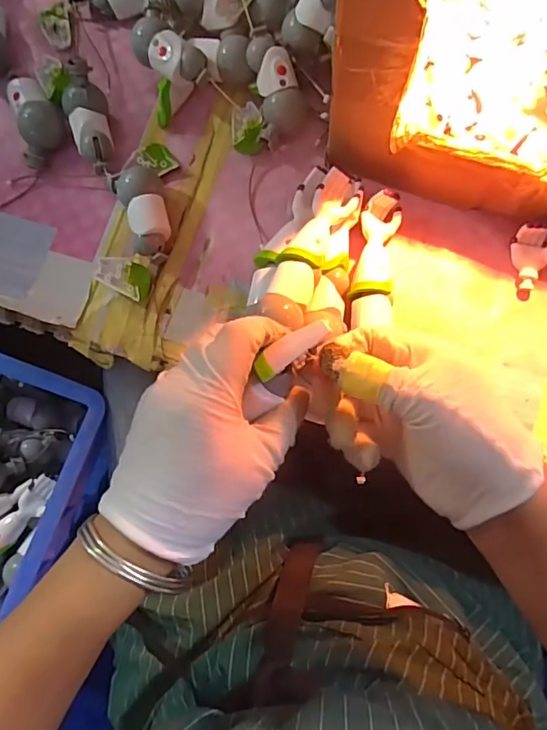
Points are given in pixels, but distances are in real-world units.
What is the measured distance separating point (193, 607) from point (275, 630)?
0.077 metres

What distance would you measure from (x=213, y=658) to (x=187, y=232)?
0.331m

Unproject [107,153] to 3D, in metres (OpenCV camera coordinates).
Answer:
(-0.136, -0.173, 0.416)

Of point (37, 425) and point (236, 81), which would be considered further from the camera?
point (37, 425)

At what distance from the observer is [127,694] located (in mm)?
425

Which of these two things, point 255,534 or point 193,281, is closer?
point 193,281

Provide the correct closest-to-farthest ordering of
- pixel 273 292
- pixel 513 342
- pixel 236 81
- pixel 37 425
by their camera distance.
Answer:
pixel 273 292, pixel 513 342, pixel 236 81, pixel 37 425

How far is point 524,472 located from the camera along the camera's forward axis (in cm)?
23.2

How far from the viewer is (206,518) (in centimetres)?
24.3

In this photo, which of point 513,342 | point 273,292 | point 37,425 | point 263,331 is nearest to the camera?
point 263,331

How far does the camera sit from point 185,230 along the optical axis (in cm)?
42.1

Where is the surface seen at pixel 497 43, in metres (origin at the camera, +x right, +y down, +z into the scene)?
(0.178, -0.256, 0.405)

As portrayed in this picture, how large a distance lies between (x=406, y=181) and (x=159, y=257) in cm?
20.1

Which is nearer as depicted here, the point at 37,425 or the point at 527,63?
the point at 527,63

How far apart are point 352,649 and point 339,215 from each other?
31.5 centimetres

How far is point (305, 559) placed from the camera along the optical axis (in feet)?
1.434

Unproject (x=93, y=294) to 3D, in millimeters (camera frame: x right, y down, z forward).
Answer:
(-148, -58, 419)

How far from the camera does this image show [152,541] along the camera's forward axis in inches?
9.33

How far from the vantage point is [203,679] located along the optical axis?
0.371 meters

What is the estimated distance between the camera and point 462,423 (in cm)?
23.8

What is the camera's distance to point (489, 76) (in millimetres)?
410

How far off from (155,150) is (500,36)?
0.957 feet

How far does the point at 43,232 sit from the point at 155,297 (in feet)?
0.379
